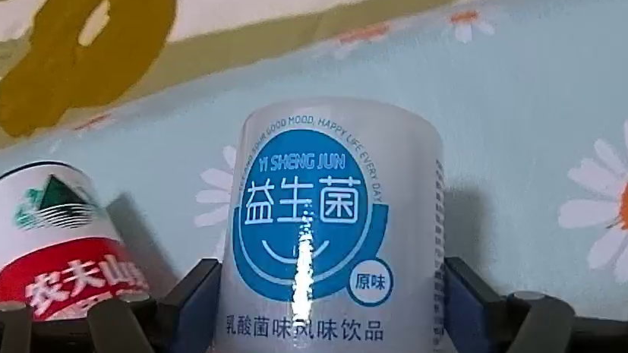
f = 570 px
Prompt: How wide should I open the fingers to get around the blue label, in mm? Roughly is fine.
Response: 34 mm

Prompt: The blue label is how far from the camera, in mm? Roughly is fine.
Response: 114 mm

